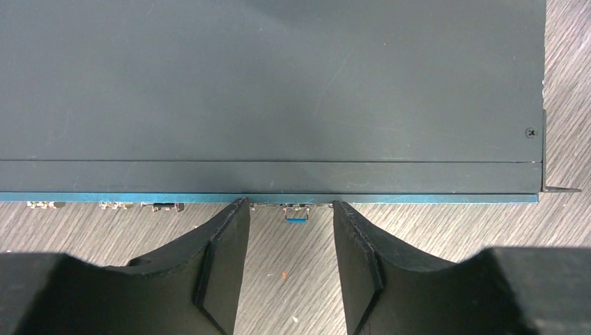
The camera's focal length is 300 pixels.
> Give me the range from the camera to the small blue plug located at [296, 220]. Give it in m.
0.17 metres
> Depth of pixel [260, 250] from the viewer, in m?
0.19 metres
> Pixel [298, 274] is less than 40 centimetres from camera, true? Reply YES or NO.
YES
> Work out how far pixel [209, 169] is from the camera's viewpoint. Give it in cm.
15 centimetres
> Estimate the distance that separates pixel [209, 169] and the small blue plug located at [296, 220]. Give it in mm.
55 millimetres
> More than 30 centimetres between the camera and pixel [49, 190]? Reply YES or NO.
NO
